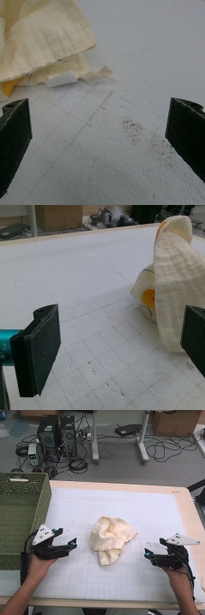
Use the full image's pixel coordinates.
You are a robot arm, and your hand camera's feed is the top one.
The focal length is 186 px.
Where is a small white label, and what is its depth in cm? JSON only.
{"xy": [61, 78], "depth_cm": 19.9}
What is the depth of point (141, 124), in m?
0.167
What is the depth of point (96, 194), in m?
0.132
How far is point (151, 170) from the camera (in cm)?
14.1
